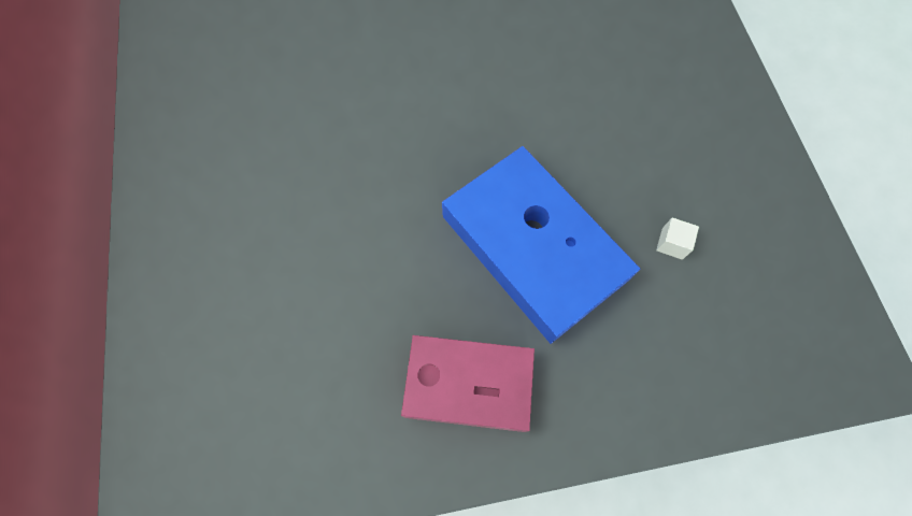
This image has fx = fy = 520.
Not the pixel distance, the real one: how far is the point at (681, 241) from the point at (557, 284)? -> 6 in
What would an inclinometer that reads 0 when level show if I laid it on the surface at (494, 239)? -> 0°
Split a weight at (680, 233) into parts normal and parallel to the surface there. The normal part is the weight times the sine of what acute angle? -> 90°
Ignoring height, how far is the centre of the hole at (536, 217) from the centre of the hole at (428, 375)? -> 8 in
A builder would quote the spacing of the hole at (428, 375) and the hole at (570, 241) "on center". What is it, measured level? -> 8 in
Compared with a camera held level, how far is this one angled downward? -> 70°
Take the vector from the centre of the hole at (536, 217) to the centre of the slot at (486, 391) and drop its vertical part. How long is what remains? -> 7 in
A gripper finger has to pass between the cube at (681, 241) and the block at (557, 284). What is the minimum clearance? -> 2 in
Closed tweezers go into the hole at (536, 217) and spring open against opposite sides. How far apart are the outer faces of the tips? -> 1 in
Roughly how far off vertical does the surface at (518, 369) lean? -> 90°
